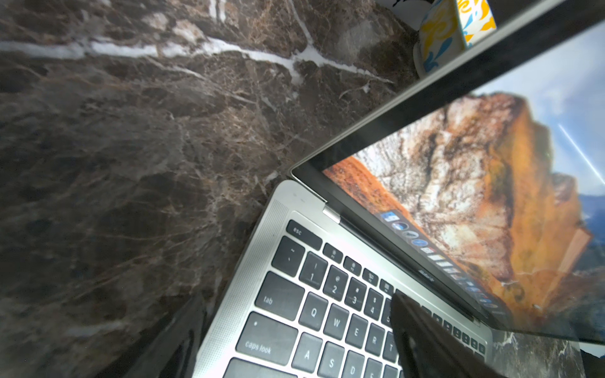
Query: The laptop at <446, 205>: offset from the fingertips, in the hand frame? Report lengths in cm. Just the number. Positive means right and down and forward.
Result: [7.6, -3.0, 3.0]
